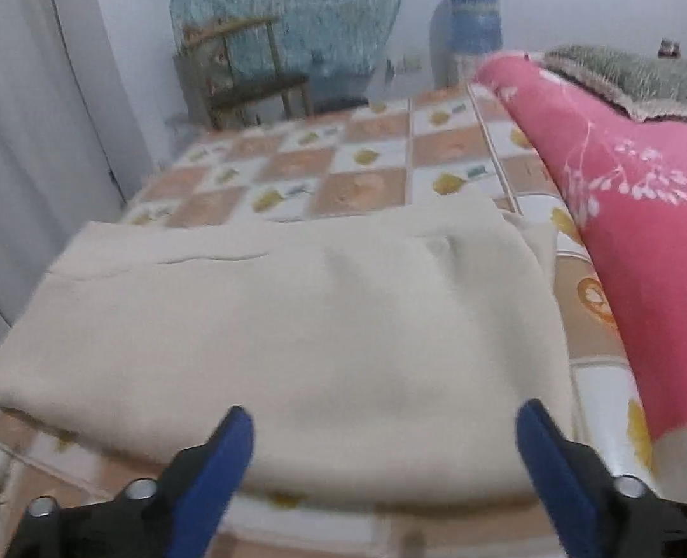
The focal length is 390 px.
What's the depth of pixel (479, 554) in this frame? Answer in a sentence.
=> The camera is separated from pixel (479, 554) by 13.5 centimeters.
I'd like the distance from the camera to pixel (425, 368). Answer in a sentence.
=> The range from the camera to pixel (425, 368) is 19.7 centimeters.
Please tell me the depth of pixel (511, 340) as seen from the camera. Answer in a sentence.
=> Pixel (511, 340) has a depth from the camera of 19.2 centimeters.
